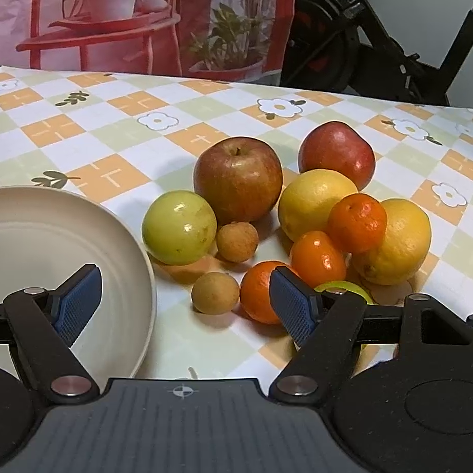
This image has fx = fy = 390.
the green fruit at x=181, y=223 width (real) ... 1.8 inches
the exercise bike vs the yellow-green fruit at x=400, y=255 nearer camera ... the yellow-green fruit
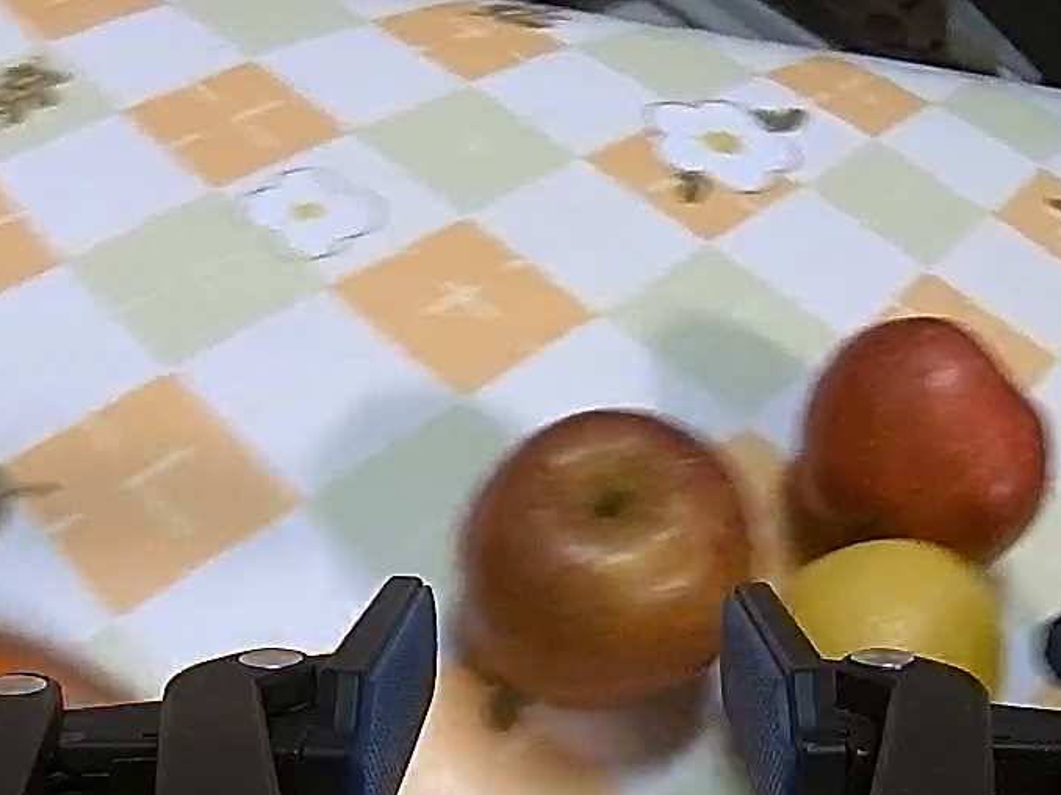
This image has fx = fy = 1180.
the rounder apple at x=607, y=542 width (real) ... 2.3 inches
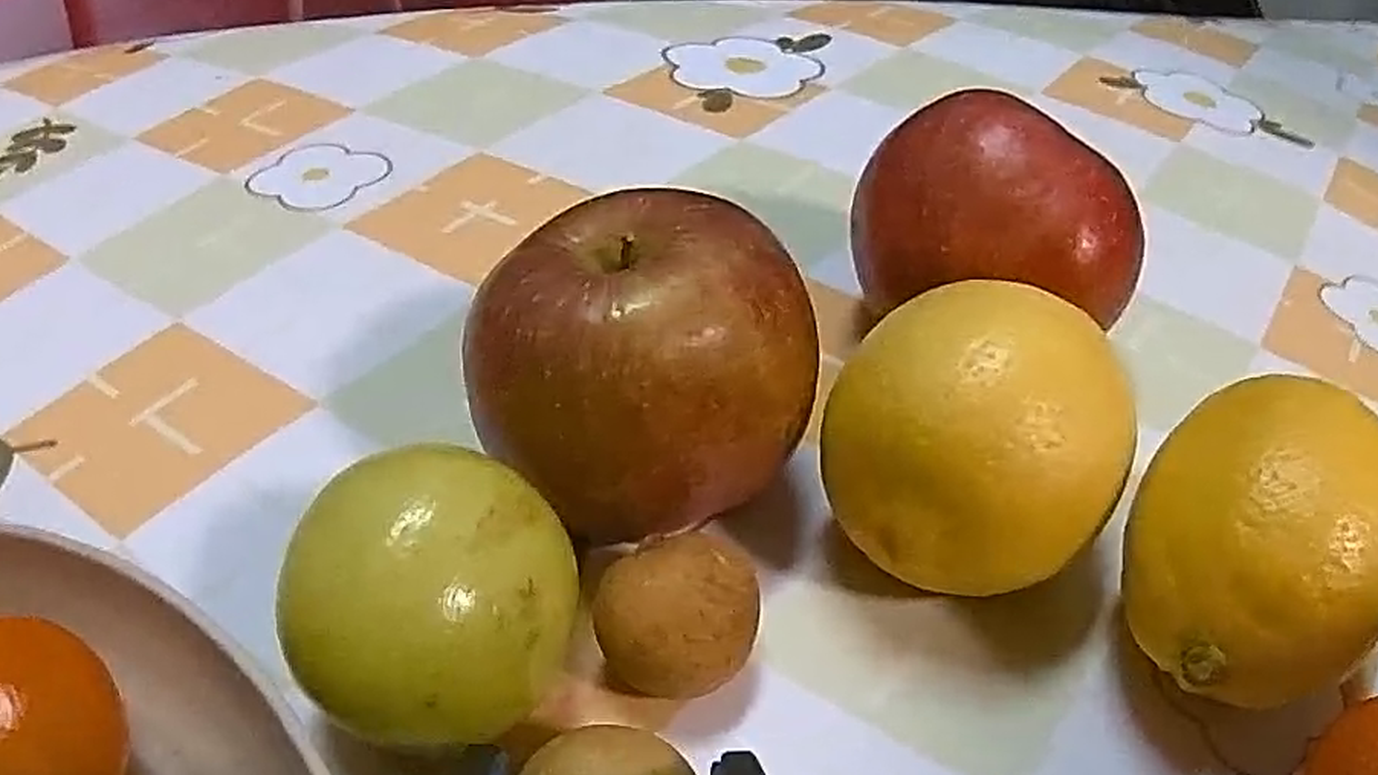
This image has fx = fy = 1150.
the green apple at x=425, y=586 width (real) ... 1.8 inches
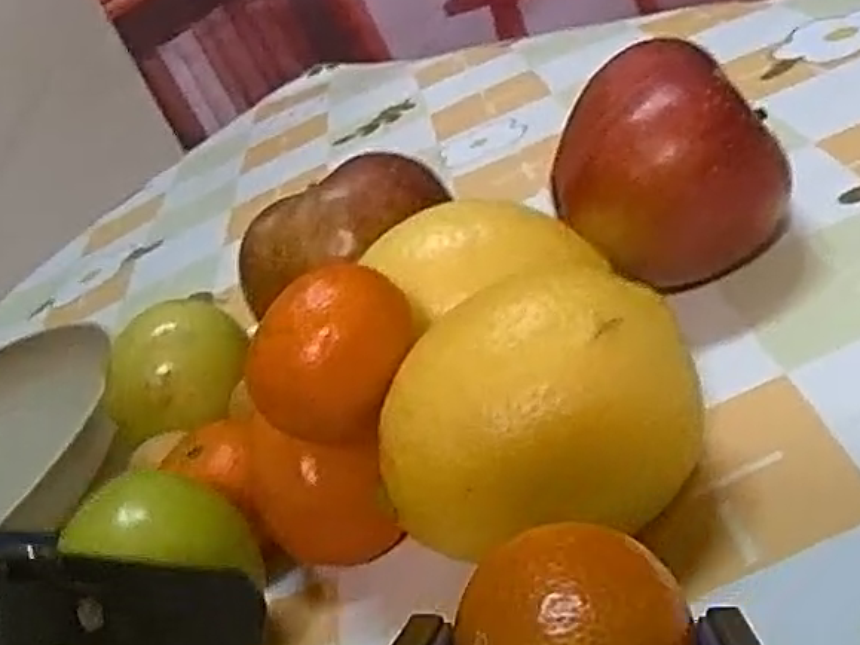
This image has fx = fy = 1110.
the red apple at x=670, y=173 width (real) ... 2.0 inches
